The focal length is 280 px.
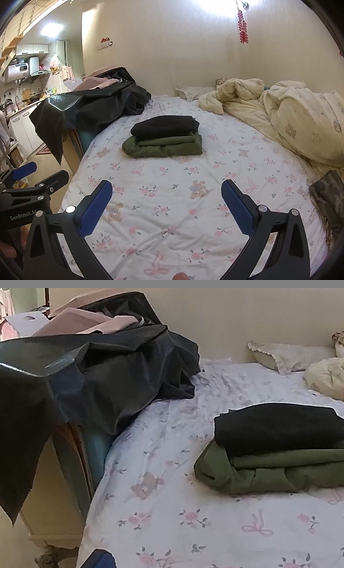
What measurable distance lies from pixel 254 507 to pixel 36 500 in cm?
63.4

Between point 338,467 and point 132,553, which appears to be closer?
point 132,553

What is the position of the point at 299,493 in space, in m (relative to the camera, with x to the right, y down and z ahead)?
(0.231, 0.116, 0.461)

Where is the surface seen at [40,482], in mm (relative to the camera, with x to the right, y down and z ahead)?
(-365, 131, 692)

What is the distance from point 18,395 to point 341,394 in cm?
96.8

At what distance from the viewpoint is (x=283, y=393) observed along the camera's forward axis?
100.1 centimetres

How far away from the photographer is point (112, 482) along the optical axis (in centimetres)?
49.9

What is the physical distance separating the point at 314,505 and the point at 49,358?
578mm

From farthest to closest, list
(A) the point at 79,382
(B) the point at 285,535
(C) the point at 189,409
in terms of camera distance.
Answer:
1. (C) the point at 189,409
2. (A) the point at 79,382
3. (B) the point at 285,535

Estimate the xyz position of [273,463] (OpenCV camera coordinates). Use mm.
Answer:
(187, 63, 489)

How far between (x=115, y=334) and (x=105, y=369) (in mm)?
289

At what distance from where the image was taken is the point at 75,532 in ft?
2.640

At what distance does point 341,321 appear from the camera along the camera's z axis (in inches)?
56.54

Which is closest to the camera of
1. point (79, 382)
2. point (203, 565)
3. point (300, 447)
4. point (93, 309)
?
point (203, 565)

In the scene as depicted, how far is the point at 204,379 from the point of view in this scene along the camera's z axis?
1236mm

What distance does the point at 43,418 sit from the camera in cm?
39.7

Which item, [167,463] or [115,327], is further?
[115,327]

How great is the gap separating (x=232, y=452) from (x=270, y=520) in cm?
16.2

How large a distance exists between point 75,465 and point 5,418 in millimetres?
172

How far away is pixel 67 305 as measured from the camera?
125.5 centimetres

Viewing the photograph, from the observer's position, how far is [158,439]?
0.653m

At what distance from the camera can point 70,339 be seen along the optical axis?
69.9 centimetres

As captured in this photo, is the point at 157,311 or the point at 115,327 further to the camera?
the point at 157,311
